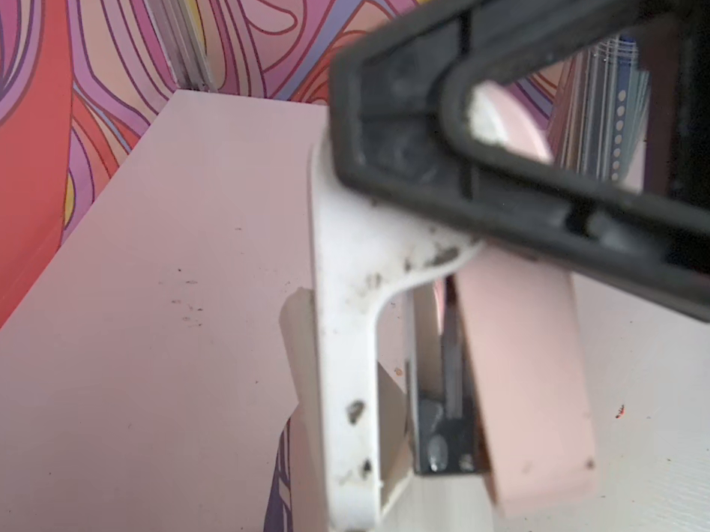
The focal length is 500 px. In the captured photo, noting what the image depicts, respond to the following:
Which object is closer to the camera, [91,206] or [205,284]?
[205,284]

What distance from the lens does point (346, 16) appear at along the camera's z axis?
61.8cm

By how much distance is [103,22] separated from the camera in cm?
58.4

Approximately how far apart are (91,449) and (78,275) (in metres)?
0.19

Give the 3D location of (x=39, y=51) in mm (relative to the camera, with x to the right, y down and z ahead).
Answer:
(-311, -195, 512)

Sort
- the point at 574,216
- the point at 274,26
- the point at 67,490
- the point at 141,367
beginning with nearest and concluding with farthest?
the point at 574,216, the point at 67,490, the point at 141,367, the point at 274,26

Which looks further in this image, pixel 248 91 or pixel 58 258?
pixel 248 91

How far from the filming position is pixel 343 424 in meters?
0.07

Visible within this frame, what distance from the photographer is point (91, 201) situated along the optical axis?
23.13 inches

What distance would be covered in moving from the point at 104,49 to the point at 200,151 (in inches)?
5.62

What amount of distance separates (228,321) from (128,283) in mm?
119

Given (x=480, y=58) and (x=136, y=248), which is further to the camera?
(x=136, y=248)

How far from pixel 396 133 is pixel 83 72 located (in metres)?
0.61

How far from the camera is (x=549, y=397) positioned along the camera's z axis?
67mm

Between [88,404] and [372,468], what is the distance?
0.42 metres

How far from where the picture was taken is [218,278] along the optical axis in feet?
1.61

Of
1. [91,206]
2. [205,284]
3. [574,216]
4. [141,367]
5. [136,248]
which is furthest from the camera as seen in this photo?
[91,206]

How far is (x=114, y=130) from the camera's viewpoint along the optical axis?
2.015 feet

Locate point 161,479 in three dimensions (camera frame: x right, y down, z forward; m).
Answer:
(-0.151, 0.157, 0.375)

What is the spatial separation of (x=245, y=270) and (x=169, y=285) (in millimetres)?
76

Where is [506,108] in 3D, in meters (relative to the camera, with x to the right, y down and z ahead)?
(0.019, -0.018, 0.065)

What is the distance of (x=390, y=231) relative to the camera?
0.07 m

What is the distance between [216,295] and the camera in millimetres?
480
